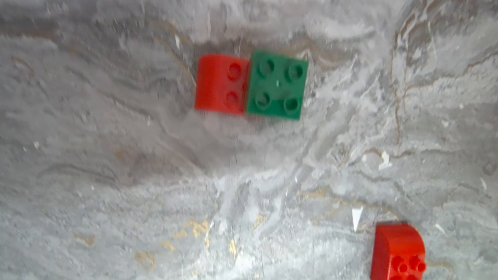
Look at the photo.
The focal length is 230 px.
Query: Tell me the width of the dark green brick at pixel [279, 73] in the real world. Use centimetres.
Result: 3.2 centimetres.
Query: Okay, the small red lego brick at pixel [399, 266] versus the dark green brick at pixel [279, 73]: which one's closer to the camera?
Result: The dark green brick.
